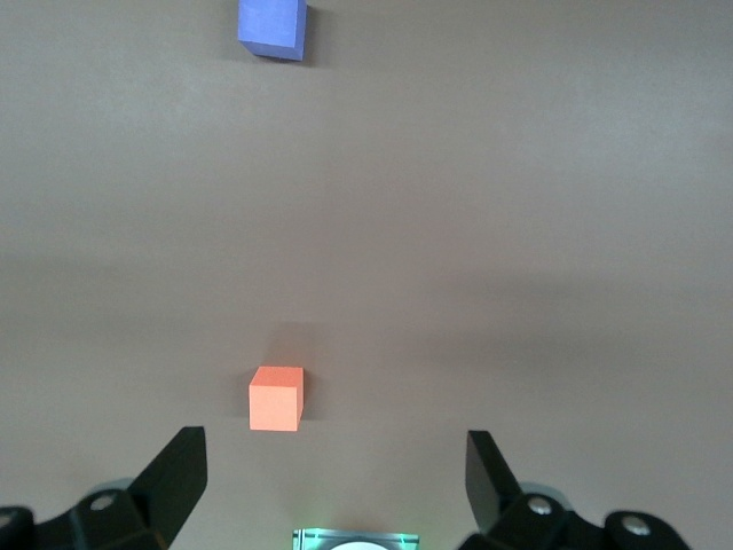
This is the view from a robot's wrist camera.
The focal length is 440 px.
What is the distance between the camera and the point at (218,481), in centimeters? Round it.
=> 66 cm.
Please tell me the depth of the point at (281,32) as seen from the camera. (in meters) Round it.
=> 0.46 m.
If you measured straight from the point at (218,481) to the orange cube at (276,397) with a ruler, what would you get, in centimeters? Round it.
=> 21 cm.
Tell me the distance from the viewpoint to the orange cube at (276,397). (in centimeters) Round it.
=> 56 cm.
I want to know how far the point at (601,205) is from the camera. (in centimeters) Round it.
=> 57 cm.
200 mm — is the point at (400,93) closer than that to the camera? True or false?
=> False.
